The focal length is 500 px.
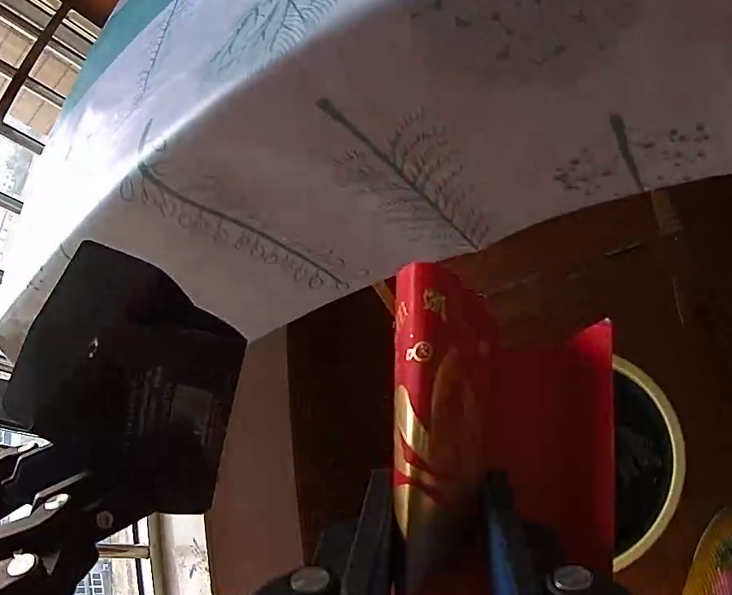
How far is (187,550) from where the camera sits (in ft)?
1.939

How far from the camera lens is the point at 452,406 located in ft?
0.338

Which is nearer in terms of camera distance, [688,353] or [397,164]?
[397,164]

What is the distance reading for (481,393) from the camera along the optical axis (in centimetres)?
11.0

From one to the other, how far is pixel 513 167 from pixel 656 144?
0.234 ft

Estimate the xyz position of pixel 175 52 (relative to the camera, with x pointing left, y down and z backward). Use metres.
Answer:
(0.115, -0.145, -0.252)

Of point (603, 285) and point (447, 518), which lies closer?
point (447, 518)

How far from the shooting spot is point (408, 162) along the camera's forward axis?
213 mm

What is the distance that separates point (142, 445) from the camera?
131 millimetres

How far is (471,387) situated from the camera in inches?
4.25

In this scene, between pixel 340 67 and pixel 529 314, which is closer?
pixel 340 67

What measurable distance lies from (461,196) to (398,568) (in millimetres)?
183

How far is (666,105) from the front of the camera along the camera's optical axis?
17.5cm

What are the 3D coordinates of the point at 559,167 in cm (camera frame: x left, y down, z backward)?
(-9.0, -6.4, -21.8)

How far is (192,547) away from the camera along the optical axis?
1.925ft

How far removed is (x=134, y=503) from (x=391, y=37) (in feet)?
0.544

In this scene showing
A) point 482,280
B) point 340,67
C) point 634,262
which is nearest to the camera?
point 340,67

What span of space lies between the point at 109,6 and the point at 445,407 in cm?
108.2

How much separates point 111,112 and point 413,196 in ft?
0.710

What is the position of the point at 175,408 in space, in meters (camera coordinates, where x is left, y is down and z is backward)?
(0.057, 0.031, -0.138)

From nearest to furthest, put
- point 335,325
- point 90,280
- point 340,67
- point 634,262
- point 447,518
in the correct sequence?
point 447,518 < point 90,280 < point 340,67 < point 634,262 < point 335,325

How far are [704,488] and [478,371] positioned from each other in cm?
64.7

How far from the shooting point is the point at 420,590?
0.090 metres
